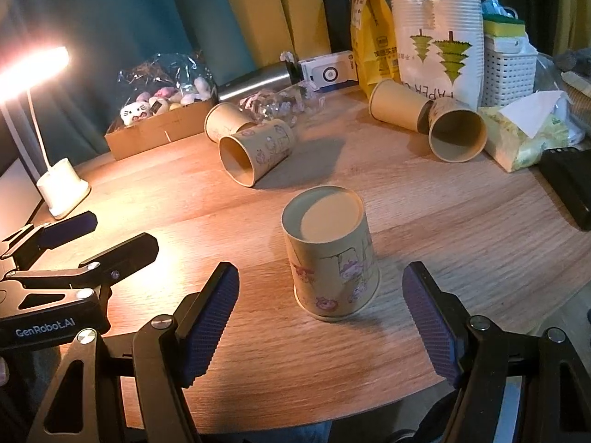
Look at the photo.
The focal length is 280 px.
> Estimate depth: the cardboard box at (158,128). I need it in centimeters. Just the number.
49.6
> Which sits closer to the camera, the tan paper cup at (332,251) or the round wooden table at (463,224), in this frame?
tan paper cup
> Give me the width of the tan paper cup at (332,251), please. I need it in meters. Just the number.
0.057
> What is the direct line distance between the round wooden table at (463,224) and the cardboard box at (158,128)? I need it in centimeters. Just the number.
54.9
